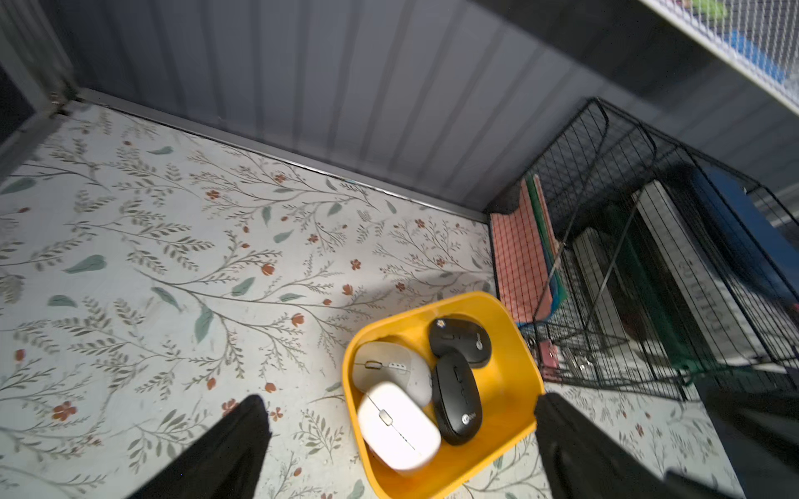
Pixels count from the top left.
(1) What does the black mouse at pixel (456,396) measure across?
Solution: Just about 6 cm.
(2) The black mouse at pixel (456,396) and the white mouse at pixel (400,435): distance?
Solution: roughly 8 cm
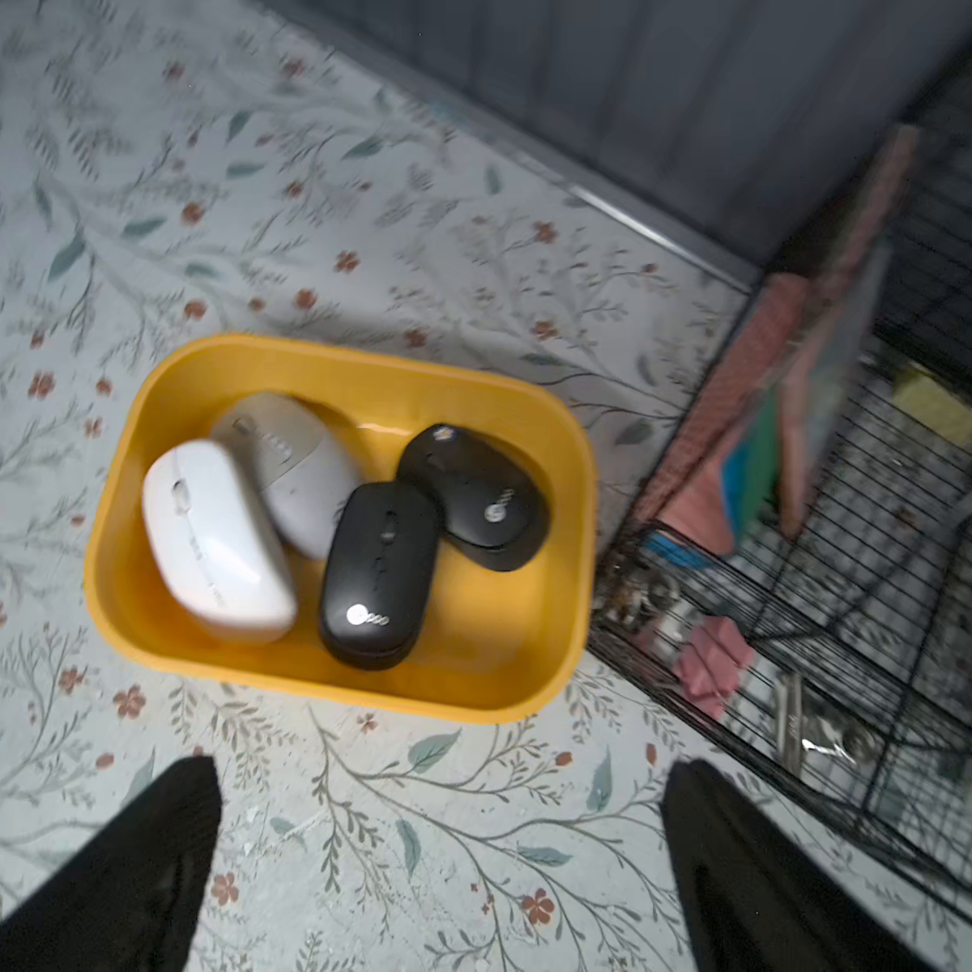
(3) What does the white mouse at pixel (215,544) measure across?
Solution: Just about 6 cm.
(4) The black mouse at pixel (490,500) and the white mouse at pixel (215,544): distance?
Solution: roughly 15 cm
